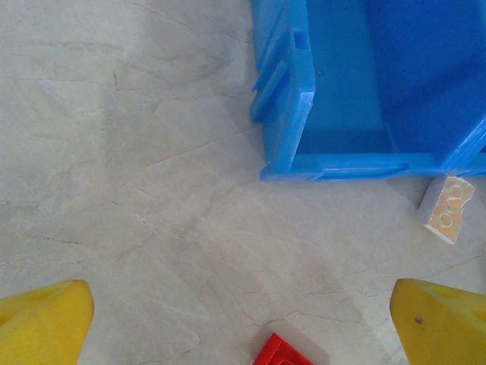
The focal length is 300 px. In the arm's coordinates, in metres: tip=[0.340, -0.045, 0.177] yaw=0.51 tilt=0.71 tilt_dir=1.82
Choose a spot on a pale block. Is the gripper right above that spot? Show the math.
Pale block: pixel (448, 194)
Spot straight below the gripper: (199, 270)
Gap right in the image ≈ 0.230 m
Gap up in the image ≈ 0.064 m
Image right, in the arm's axes = (cos(yaw), sin(yaw)) = (cos(0.51), sin(0.51)) = (0.873, 0.488)
Image up, in the arm's axes = (-sin(yaw), cos(yaw)) = (-0.488, 0.873)
Move = gap right × image right + gap up × image up = 0.230 × (0.873, 0.488) + 0.064 × (-0.488, 0.873) = (0.170, 0.168) m
Goal = tip + move = (0.340, -0.045) + (0.170, 0.168) = (0.510, 0.123) m
Distance to move = √(0.170² + 0.168²) = 0.239 m
Lined up (within 0.02 m)? 0.239 ≥ 0.02, so no
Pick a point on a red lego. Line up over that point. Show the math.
Red lego: pixel (277, 353)
Spot straight below the gripper: (199, 270)
Gap right in the image ≈ 0.061 m
Gap up in the image ≈ -0.064 m
Image right, in the arm's axes = (cos(yaw), sin(yaw)) = (cos(0.51), sin(0.51)) = (0.873, 0.488)
Image up, in the arm's axes = (-sin(yaw), cos(yaw)) = (-0.488, 0.873)
Move = gap right × image right + gap up × image up = 0.061 × (0.873, 0.488) + (-0.064) × (-0.488, 0.873) = (0.084, -0.026) m
Goal = tip + move = (0.340, -0.045) + (0.084, -0.026) = (0.424, -0.071) m
Distance to move = √(0.084² + (-0.026)²) = 0.088 m
Lined up before the move (within 0.02 m)? 0.088 ≥ 0.02, so no
